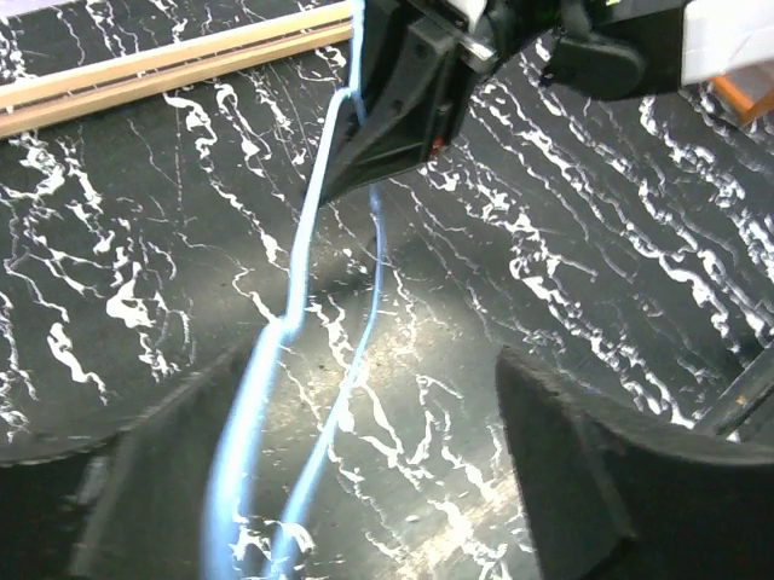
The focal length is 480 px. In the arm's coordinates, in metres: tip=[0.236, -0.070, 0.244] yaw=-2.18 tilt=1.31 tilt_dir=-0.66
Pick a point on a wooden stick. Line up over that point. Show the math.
Wooden stick: pixel (26, 91)
Going straight down, the gripper lands at: (321, 445)
Error right in the image ≈ -0.265 m
Error up in the image ≈ 0.269 m
Image right, in the arm's axes = (cos(yaw), sin(yaw)) = (cos(-2.18), sin(-2.18)) = (-0.572, -0.820)
Image up, in the arm's axes = (-sin(yaw), cos(yaw)) = (0.820, -0.572)
Move = error right × image right + error up × image up = -0.265 × (-0.572, -0.820) + 0.269 × (0.820, -0.572) = (0.372, 0.063) m
New position = tip + move = (0.236, -0.070) + (0.372, 0.063) = (0.608, -0.007) m
Length of the move = √(0.372² + 0.063²) = 0.377 m
Already lined up (within 0.02 m)? 0.377 ≥ 0.02, so no
